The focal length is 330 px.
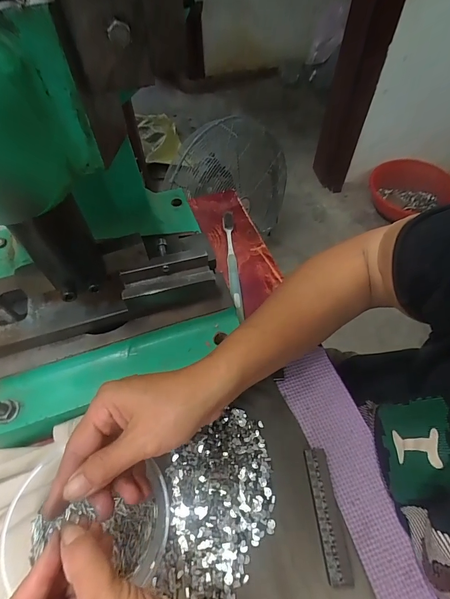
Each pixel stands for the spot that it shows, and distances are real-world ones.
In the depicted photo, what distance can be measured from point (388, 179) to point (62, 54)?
5.487 feet

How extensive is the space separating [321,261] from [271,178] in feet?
3.319

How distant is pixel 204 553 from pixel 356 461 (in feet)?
0.522

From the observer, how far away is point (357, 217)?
5.204ft

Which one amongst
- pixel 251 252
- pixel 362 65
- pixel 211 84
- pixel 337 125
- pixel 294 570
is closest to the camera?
pixel 294 570

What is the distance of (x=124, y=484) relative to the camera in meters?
0.231

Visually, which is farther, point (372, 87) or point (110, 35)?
point (372, 87)

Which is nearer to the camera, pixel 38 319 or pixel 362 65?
pixel 38 319

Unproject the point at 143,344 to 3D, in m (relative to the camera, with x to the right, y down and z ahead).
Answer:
(-0.081, 0.045, 0.330)

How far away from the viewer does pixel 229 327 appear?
346 mm

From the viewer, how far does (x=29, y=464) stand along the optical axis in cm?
30.4

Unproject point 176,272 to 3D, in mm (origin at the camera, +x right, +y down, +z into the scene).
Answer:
(-49, -27, 331)

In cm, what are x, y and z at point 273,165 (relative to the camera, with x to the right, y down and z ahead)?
(17.5, -48.8, 120.3)

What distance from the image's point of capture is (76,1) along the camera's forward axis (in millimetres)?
161

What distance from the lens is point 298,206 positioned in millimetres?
1575

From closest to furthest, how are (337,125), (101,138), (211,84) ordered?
1. (101,138)
2. (337,125)
3. (211,84)

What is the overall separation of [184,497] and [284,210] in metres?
1.343

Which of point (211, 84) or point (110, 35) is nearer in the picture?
point (110, 35)

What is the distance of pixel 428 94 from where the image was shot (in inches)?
50.06

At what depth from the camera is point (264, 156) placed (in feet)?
4.592

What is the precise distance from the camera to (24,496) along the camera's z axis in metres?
0.298

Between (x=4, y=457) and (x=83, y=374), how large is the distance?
0.110 m

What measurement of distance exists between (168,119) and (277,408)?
2.418 metres
